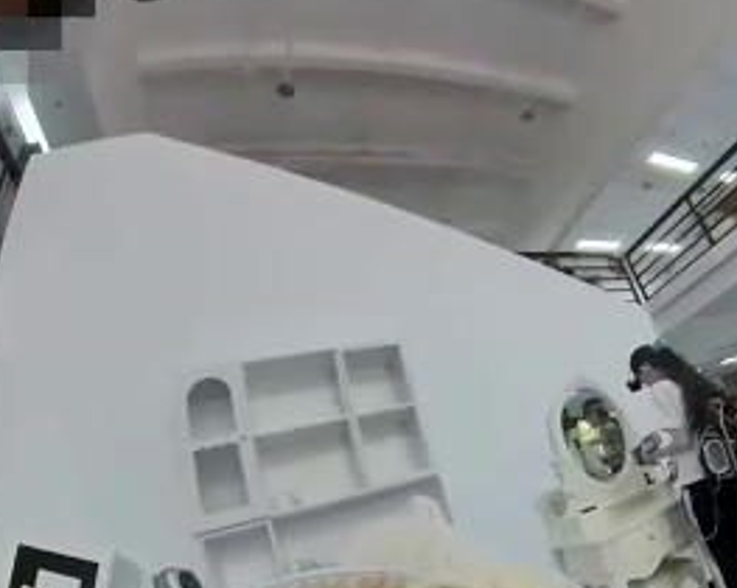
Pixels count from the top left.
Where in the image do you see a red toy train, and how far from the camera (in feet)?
Red toy train not found

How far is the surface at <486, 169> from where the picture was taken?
20.3 feet

